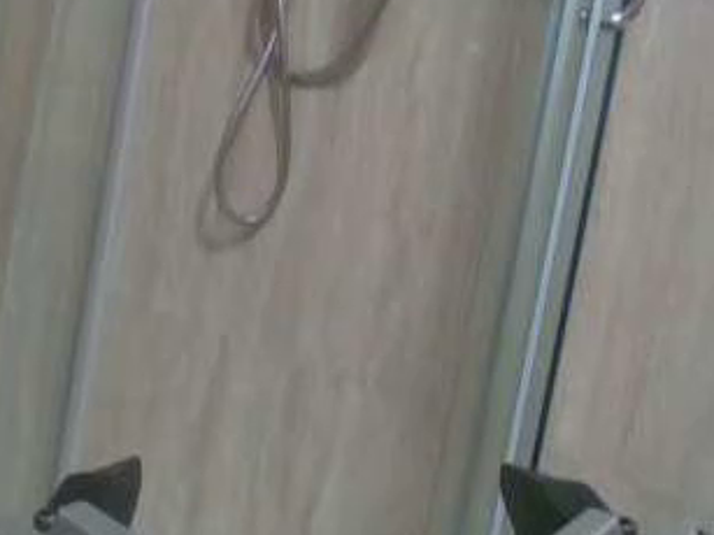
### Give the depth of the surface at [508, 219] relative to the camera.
1.20 m

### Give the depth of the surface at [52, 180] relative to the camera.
1.30 m

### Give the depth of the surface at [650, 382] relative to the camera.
1.28 m

